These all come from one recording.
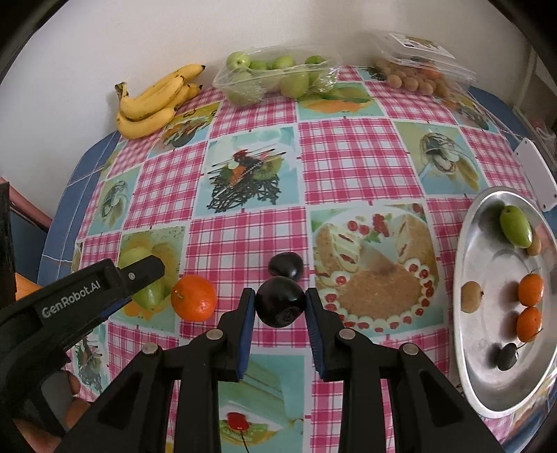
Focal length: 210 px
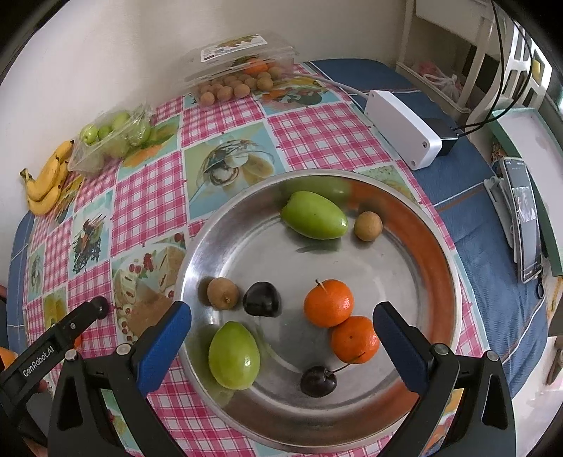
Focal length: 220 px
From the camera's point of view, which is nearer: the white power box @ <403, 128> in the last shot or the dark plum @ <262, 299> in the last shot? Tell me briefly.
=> Pretty sure it's the dark plum.
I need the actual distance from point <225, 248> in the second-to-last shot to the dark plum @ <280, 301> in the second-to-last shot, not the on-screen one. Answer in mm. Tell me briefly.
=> About 102 mm, straight-line.
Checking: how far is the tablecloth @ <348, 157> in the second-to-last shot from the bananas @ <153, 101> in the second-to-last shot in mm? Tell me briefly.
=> approx 343 mm
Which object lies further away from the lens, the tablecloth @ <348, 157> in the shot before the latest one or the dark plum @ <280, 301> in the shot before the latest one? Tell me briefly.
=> The tablecloth, it's more distant.
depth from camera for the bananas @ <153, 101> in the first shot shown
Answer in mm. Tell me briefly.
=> It's roughly 274 mm from the lens.
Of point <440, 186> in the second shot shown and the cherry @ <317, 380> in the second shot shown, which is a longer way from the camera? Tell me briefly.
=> Point <440, 186> in the second shot shown sits farther back.
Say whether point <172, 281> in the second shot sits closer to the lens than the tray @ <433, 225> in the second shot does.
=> no
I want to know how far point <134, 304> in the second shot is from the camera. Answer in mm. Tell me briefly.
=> I'd say 184 mm.
